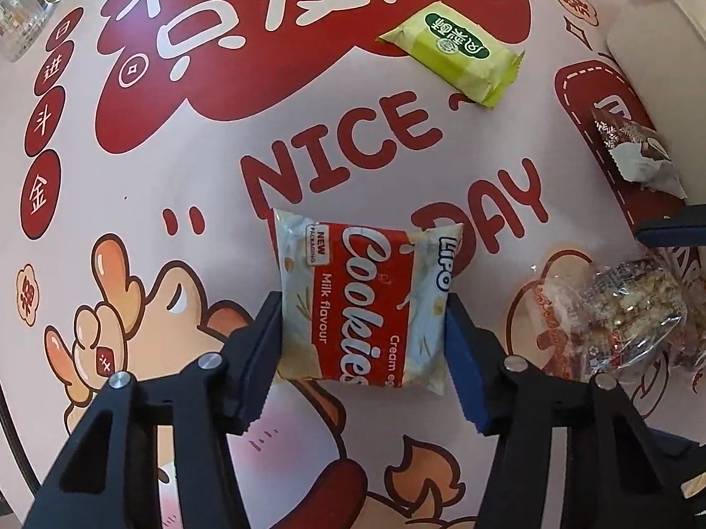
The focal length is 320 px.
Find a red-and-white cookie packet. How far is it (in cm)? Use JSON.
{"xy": [365, 295], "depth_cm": 11.0}
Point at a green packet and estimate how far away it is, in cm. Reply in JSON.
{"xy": [440, 37], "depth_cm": 14.2}
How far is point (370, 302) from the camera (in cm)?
11.0
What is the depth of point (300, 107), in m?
0.148
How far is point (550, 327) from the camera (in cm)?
12.5
